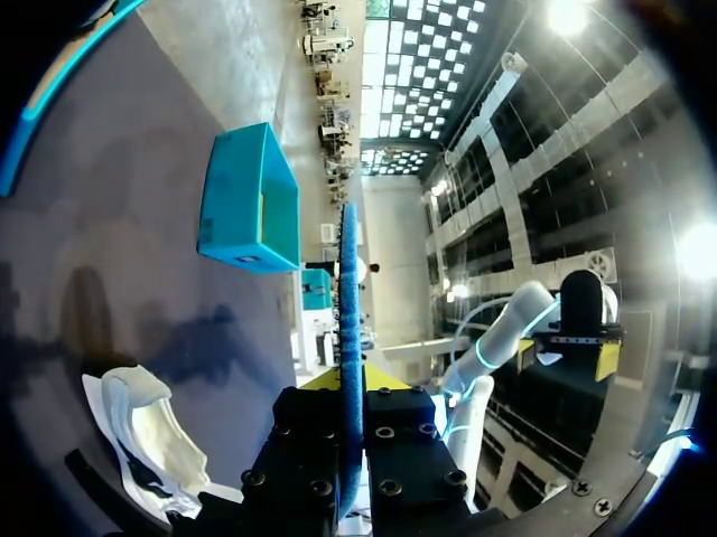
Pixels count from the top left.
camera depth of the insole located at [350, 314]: 8.4cm
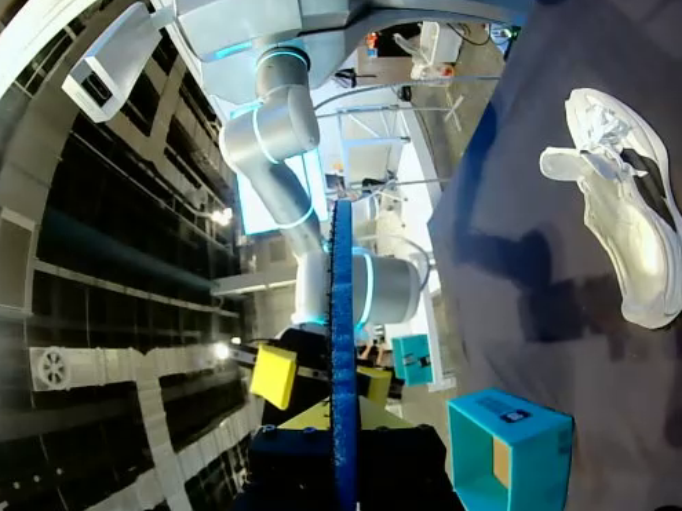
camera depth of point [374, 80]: 269.3cm
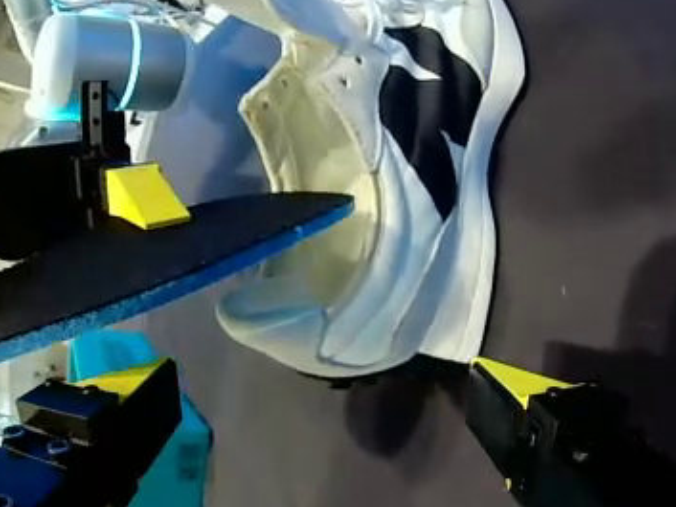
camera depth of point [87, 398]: 7.0cm
